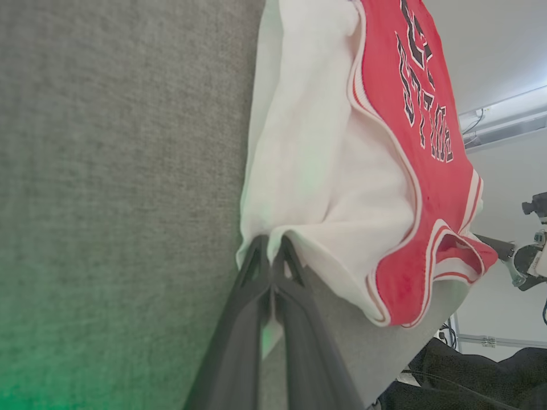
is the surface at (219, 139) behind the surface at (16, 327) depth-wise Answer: Yes
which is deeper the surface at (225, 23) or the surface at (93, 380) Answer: The farther one is the surface at (225, 23).
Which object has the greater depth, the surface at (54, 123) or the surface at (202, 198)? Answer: It's the surface at (202, 198).
